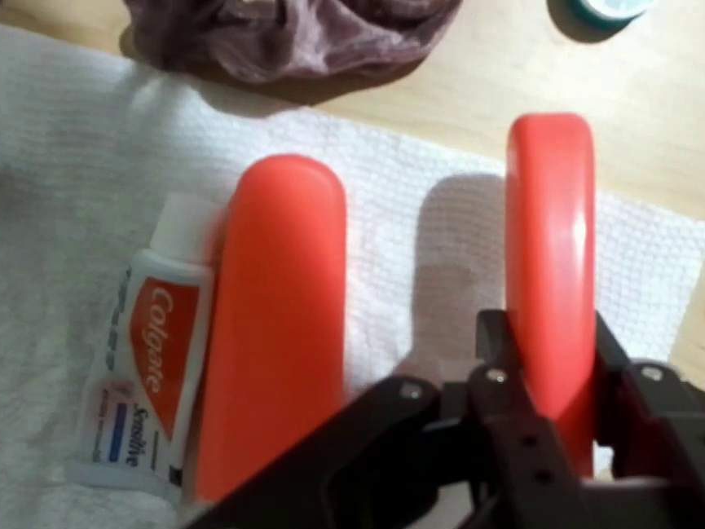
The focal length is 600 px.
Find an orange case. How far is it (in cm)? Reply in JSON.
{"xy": [549, 204], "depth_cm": 14.1}
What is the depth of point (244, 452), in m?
0.176
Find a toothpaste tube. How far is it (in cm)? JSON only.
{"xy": [156, 358], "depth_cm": 18.1}
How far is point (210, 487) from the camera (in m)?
0.179
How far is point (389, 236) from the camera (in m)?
0.209
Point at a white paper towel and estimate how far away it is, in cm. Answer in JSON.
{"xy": [651, 261], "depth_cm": 21.7}
